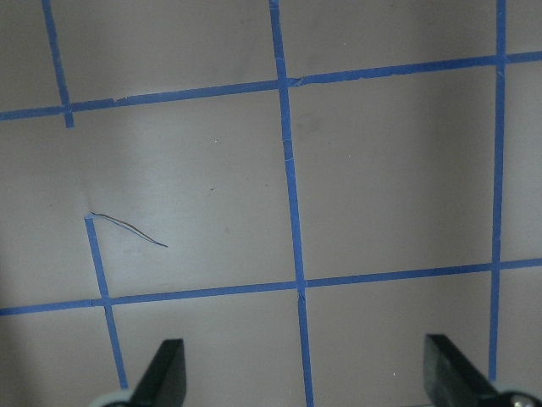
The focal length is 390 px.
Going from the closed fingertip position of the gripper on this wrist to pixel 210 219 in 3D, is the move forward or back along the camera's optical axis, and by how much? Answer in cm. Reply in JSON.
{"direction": "forward", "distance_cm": 31.3}

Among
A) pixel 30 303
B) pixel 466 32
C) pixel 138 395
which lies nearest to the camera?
pixel 138 395

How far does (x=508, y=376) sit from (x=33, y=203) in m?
0.641

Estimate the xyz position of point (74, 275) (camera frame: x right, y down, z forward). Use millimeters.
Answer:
(-247, 89, 492)

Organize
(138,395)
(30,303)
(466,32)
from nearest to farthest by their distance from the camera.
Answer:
(138,395) → (466,32) → (30,303)

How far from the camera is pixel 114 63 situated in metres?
0.435

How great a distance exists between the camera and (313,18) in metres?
0.422

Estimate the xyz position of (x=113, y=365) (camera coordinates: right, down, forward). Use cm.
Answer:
(-21.0, 21.3, 51.9)

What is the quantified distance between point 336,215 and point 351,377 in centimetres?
22.1

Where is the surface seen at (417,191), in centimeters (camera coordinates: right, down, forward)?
(17.0, -1.4, 46.1)

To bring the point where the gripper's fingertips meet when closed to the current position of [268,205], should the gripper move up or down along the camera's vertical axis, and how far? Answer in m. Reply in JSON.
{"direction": "up", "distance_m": 0.055}

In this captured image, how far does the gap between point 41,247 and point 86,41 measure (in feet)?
0.822

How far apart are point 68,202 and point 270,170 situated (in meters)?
0.245

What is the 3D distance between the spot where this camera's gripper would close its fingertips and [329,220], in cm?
31.8

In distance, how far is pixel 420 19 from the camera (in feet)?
1.378

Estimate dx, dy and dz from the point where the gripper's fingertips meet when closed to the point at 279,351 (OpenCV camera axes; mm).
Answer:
(-3, 134, 350)

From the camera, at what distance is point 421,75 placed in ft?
1.420

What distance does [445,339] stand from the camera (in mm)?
138

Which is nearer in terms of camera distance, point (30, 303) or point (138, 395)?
point (138, 395)

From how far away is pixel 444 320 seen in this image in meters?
0.497

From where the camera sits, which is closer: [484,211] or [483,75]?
[483,75]

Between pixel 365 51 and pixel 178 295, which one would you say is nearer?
pixel 365 51

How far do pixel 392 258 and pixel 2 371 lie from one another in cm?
53.5

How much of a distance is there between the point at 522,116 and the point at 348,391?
39.9cm

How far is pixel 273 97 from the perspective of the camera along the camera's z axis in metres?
0.441

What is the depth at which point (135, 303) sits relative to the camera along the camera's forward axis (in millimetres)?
499

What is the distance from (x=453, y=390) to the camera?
0.397ft
